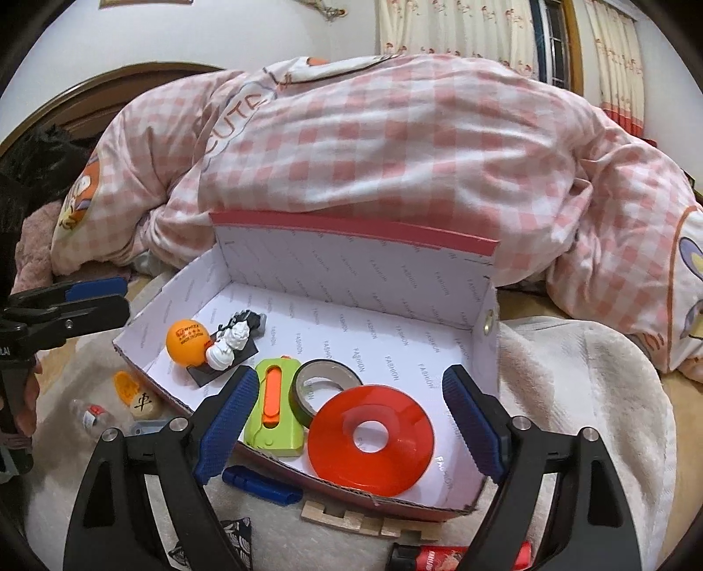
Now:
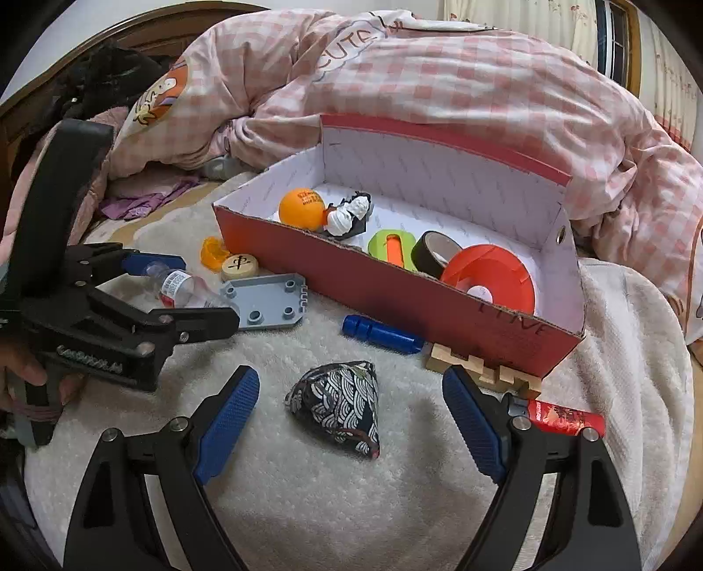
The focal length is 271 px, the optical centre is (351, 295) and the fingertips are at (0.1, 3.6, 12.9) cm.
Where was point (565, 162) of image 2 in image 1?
[489, 221]
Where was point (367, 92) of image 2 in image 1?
[244, 182]
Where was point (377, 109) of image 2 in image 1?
[256, 201]
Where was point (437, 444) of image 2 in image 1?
out of view
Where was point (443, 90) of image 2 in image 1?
[321, 162]
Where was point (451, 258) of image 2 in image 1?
[322, 404]
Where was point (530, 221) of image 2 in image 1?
[453, 301]
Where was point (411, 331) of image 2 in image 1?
[289, 483]
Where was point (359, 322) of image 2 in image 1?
[236, 475]
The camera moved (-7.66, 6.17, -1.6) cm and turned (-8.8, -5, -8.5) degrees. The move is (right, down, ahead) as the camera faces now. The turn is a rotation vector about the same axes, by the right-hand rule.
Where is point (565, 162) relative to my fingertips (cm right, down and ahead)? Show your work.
Match in image 1: (489, 221)
Lens distortion: too large to triangulate
Depth ≈ 16.8 cm
Right of the camera ≈ 19.8 cm
Down from the camera ≈ -12.2 cm
Offset = (right, down, depth) - fingertips = (19.8, -12.2, 16.8) - (0.1, 3.6, 12.9) = (19.7, -15.8, 3.9) cm
Is that point where the fingertips would close? no
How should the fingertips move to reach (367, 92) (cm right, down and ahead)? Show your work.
Match in image 1: (244, 182)
Lens distortion: too large to triangulate
Depth ≈ 22.2 cm
Right of the camera ≈ 1.7 cm
Down from the camera ≈ -20.9 cm
Offset = (right, down, depth) - fingertips = (1.7, -20.9, 22.2) - (0.1, 3.6, 12.9) = (1.6, -24.5, 9.3) cm
Is that point where the fingertips would close? no
